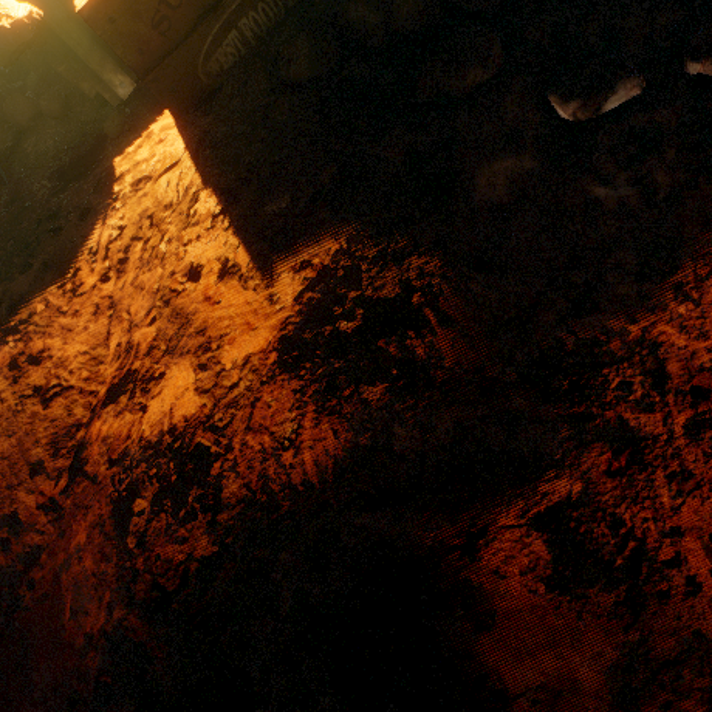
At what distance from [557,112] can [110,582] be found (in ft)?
6.31

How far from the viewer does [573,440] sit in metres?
1.18

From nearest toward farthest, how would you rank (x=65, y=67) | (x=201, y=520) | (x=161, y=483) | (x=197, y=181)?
(x=201, y=520) → (x=161, y=483) → (x=197, y=181) → (x=65, y=67)

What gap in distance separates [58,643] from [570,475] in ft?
5.28

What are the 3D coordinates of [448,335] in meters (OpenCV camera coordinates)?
(0.25, -0.05, 1.35)

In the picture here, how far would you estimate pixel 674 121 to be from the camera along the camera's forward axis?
4.62 ft

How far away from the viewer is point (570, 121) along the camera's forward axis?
1.53 metres

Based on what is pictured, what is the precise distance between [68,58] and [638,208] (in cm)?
263

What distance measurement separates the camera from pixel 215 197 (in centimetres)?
181

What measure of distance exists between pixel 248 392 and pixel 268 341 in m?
0.16

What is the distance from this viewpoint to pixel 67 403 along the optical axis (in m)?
1.95

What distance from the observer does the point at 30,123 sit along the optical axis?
3012 mm

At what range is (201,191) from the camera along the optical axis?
1903mm

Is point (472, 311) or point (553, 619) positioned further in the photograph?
point (472, 311)

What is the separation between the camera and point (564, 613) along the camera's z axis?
1037mm

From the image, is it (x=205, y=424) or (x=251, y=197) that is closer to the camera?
(x=205, y=424)

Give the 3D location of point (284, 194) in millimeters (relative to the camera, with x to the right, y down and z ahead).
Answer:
(-237, -516, 1680)

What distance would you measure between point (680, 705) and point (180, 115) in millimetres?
2647

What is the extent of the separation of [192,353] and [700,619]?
4.95 feet

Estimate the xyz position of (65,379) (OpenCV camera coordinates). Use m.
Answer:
(-1.20, 0.11, 2.03)

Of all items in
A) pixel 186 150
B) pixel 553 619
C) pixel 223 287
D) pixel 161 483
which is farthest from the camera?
pixel 186 150

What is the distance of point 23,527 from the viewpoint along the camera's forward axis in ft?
5.60

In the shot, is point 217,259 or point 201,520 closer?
point 201,520
